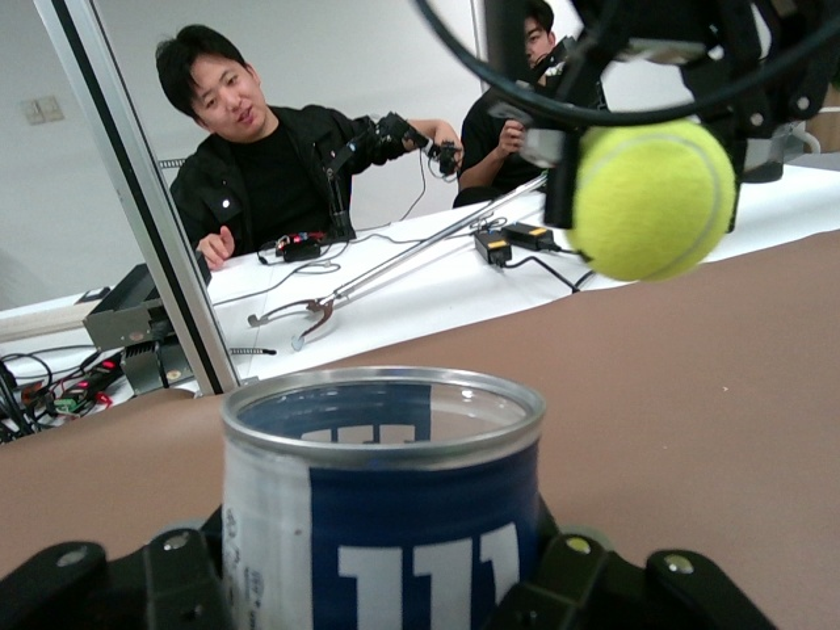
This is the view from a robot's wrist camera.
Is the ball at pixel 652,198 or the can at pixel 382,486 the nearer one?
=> The can, it seems.
